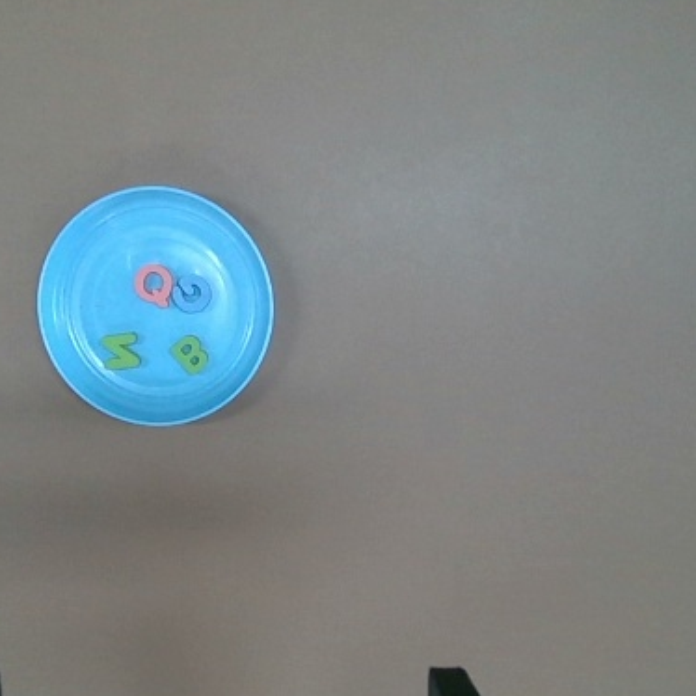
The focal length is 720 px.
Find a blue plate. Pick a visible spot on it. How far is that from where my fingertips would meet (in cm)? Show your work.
Where the fingertips would meet: pixel (215, 682), depth ≈ 16.4 cm
Blue plate: pixel (77, 270), depth ≈ 61.1 cm
Forward = object depth - fingertip depth = 61.1 - 16.4 = 44.7 cm
Right of the fingertips ≈ -14.7 cm
Down from the fingertips ≈ -18.6 cm
Straight-line distance = sqrt(forward^2 + right^2 + down^2) = sqrt(44.7^2 + (-14.7)^2 + (-18.6)^2) = 50.6 cm
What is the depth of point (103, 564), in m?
0.672
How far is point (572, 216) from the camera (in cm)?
59.1
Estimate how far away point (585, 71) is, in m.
0.570
